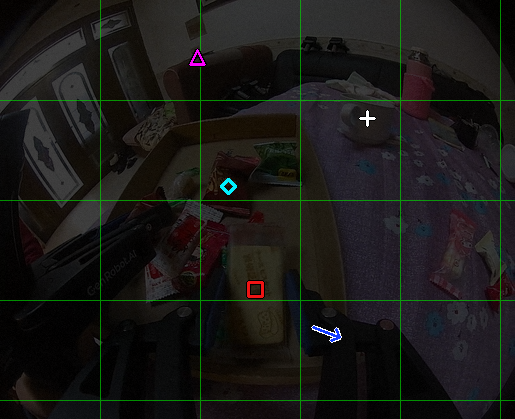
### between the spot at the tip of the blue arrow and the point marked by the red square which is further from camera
The point marked by the red square, it's more distant.

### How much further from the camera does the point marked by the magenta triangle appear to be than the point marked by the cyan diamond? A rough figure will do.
It's 73 centimeters farther away.

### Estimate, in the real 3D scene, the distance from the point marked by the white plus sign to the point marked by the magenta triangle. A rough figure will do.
Looks like 128 centimeters.

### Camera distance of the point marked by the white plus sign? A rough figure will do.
Roughly 20 centimeters from the viewpoint.

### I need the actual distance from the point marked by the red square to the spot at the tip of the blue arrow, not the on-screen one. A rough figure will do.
roughly 6 centimeters

